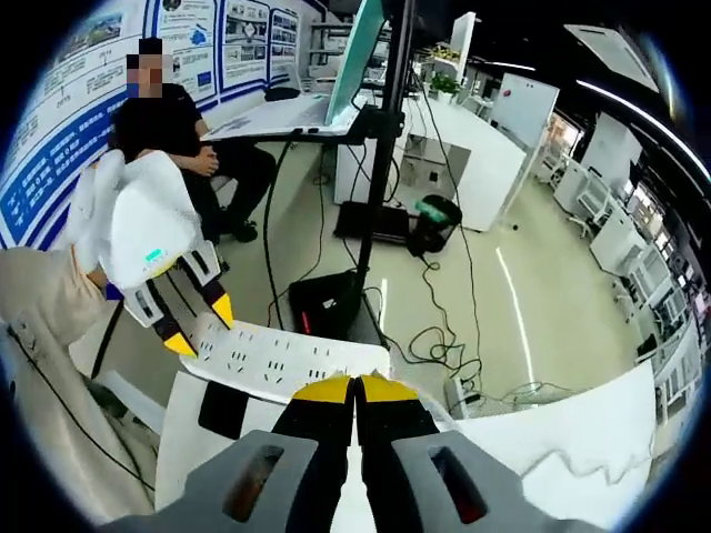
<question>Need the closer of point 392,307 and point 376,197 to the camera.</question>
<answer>point 376,197</answer>
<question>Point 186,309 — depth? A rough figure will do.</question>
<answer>103cm</answer>
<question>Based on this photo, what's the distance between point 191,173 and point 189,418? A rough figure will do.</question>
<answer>97cm</answer>
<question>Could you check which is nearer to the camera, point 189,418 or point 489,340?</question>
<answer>point 189,418</answer>
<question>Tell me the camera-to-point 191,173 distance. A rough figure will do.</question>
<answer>75cm</answer>
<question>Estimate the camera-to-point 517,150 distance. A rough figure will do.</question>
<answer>106cm</answer>
